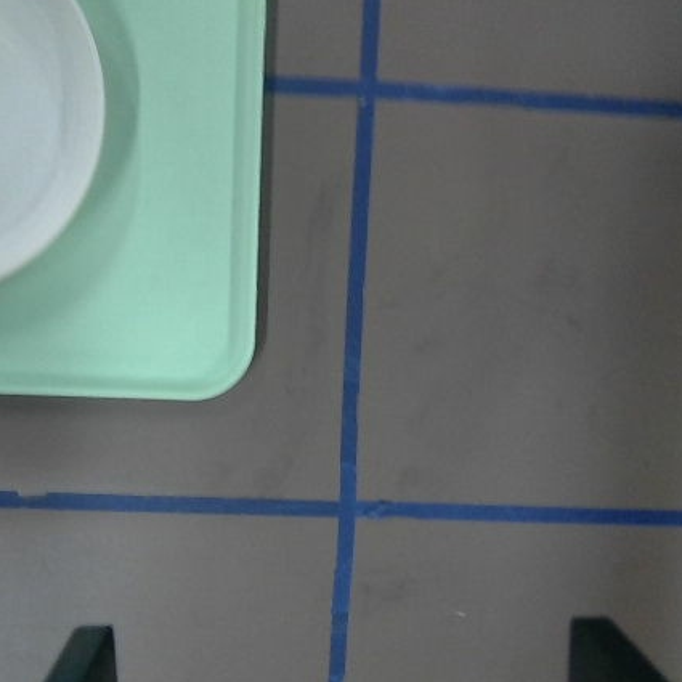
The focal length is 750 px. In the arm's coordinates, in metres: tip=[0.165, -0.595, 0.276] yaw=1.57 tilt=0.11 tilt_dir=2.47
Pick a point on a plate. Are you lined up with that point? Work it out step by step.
Plate: at (31, 82)
Spot straight below the gripper: (276, 462)
Error right in the image ≈ -0.128 m
Error up in the image ≈ 0.212 m
Image right, in the arm's axes = (cos(yaw), sin(yaw)) = (cos(1.57), sin(1.57)) = (0.001, 1.000)
Image up, in the arm's axes = (-sin(yaw), cos(yaw)) = (-1.000, 0.001)
Move = error right × image right + error up × image up = -0.128 × (0.001, 1.000) + 0.212 × (-1.000, 0.001) = (-0.212, -0.128) m
New position = tip + move = (0.165, -0.595) + (-0.212, -0.128) = (-0.047, -0.723) m
Length of the move = √((-0.212)² + (-0.128)²) = 0.248 m
Lined up (within 0.02 m)? 0.248 ≥ 0.02, so no
